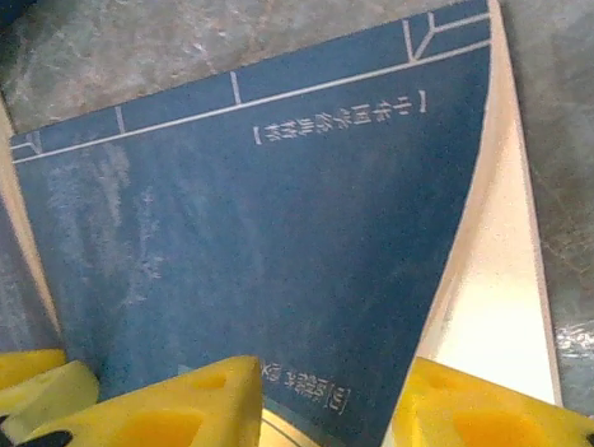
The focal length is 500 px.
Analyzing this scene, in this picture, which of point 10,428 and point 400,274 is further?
point 10,428

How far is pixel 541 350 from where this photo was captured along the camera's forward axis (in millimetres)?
115

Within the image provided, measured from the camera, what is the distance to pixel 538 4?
0.317 ft

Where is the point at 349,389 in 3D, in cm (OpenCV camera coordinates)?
(1.4, 4.3, 13.2)

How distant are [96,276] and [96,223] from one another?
0.069 ft

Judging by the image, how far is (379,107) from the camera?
11.3 centimetres

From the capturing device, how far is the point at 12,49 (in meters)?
0.196

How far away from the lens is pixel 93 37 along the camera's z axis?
0.170 m

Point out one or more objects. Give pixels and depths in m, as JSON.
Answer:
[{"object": "book", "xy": [270, 209], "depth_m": 0.136}, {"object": "white page", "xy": [499, 285], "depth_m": 0.115}]

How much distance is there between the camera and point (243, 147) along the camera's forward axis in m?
0.136

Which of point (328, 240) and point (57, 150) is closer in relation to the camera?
point (328, 240)

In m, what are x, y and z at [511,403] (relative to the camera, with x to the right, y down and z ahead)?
(0.031, 0.026, 0.072)

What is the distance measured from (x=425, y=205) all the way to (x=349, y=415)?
0.060m

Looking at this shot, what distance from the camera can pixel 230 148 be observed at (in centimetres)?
13.9

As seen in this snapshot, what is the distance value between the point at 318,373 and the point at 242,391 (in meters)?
0.062

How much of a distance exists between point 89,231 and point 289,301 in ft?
0.285

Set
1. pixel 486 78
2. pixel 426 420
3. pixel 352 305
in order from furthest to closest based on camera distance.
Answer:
pixel 352 305 > pixel 486 78 > pixel 426 420

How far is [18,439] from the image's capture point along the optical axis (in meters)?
0.159
